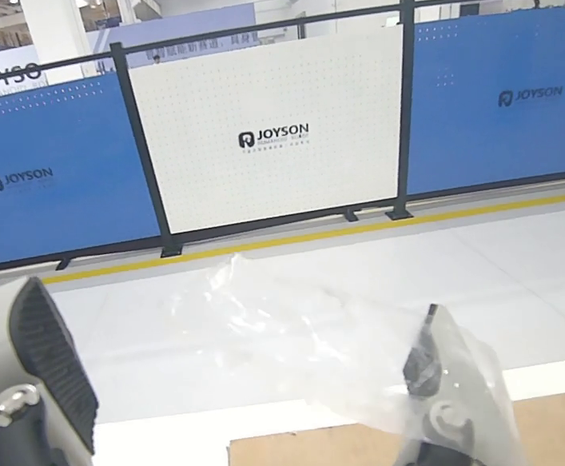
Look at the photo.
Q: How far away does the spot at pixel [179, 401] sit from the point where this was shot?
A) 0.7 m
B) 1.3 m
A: B
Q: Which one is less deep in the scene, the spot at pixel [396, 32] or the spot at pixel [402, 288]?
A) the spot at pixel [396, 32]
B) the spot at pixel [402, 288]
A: B
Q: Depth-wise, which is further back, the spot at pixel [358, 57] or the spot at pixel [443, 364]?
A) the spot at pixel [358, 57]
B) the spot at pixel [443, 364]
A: A
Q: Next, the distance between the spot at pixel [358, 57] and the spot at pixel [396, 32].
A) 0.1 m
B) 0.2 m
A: B
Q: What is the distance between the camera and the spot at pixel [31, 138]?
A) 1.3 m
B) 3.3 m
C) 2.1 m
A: C
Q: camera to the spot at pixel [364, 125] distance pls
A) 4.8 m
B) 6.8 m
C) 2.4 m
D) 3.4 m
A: C
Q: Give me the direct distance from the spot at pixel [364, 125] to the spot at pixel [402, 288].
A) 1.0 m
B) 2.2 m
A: A
